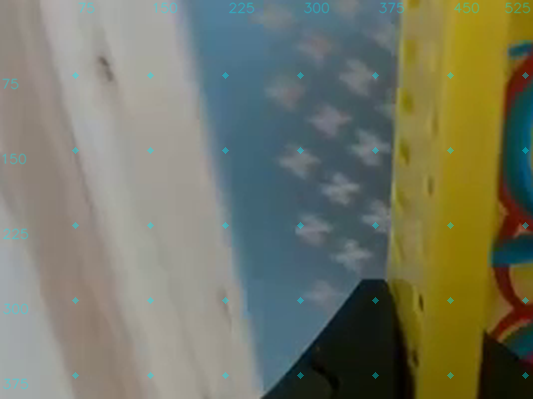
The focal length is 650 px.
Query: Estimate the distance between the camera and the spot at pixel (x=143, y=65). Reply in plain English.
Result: The z-distance from the camera to the spot at pixel (x=143, y=65) is 30.3 cm.
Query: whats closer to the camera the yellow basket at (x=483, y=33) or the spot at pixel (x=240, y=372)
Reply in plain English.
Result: Out of the yellow basket at (x=483, y=33) and the spot at pixel (x=240, y=372), closest to the camera is the yellow basket at (x=483, y=33).
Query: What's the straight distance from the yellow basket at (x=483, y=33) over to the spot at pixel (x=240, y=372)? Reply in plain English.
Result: The direct distance between the yellow basket at (x=483, y=33) and the spot at pixel (x=240, y=372) works out to 28.7 cm.
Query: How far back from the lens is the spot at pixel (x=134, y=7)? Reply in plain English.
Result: The spot at pixel (x=134, y=7) has a depth from the camera of 29.8 cm.
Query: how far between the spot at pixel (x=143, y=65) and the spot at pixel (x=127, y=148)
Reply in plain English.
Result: The straight-line distance between the spot at pixel (x=143, y=65) and the spot at pixel (x=127, y=148) is 4.0 cm.
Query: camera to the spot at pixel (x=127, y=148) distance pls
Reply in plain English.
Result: The distance from the camera to the spot at pixel (x=127, y=148) is 31.1 cm.
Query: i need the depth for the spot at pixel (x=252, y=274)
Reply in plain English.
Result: In this image, the depth of the spot at pixel (x=252, y=274) is roughly 15.7 cm.
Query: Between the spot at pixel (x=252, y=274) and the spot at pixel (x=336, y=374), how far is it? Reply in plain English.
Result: The straight-line distance between the spot at pixel (x=336, y=374) and the spot at pixel (x=252, y=274) is 8.7 cm.
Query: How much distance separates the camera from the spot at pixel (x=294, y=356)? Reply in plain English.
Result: The z-distance from the camera to the spot at pixel (x=294, y=356) is 16.0 cm.
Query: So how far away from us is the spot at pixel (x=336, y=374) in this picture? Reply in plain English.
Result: The spot at pixel (x=336, y=374) has a depth from the camera of 7.1 cm.
